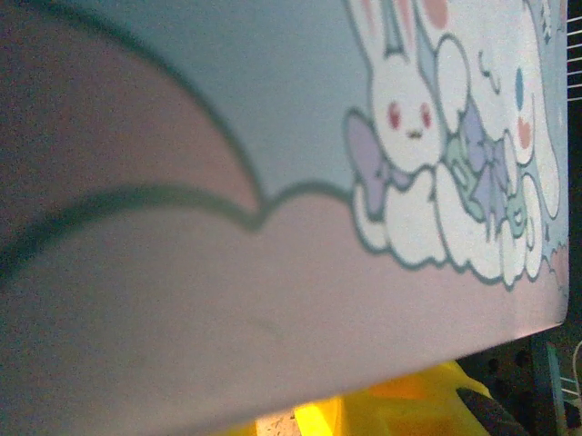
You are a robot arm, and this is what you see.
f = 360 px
The estimated depth of the spot at pixel (x=457, y=404) from the camera is 6 centimeters.
The spot at pixel (x=365, y=404) has a depth from the camera of 6 centimeters.
Measured from the camera, the spot at pixel (x=404, y=418) is 6 centimeters away.
The spot at pixel (x=406, y=418) lies at a distance from the spot at pixel (x=457, y=404) of about 1 centimeter.
The distance from the camera to the spot at pixel (x=528, y=368) is 14 centimeters.
The segment joining the spot at pixel (x=528, y=368) and the spot at pixel (x=365, y=404) has a length of 12 centimeters.
The depth of the spot at pixel (x=406, y=418) is 6 centimeters.
